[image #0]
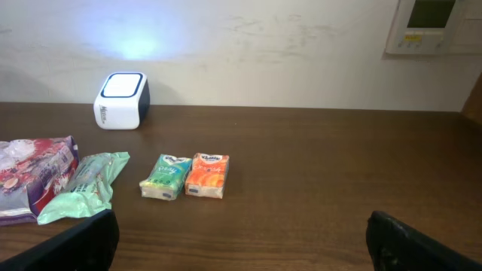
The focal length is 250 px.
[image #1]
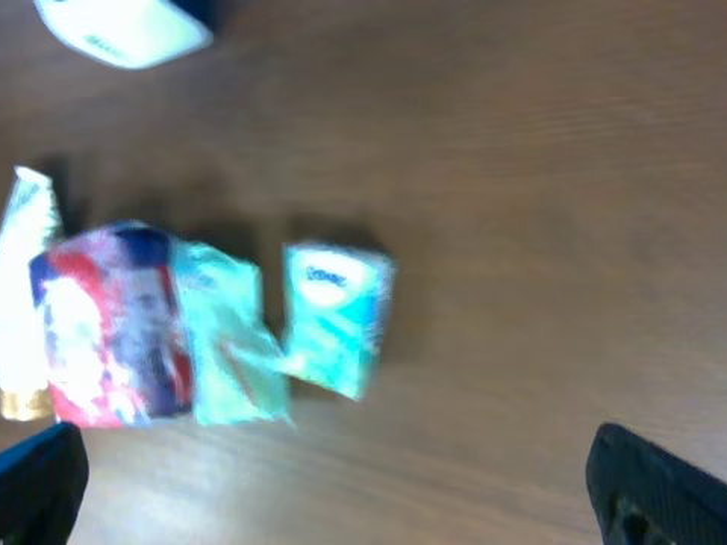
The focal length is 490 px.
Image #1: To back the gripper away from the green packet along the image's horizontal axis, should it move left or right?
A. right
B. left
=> A
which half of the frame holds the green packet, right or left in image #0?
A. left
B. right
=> A
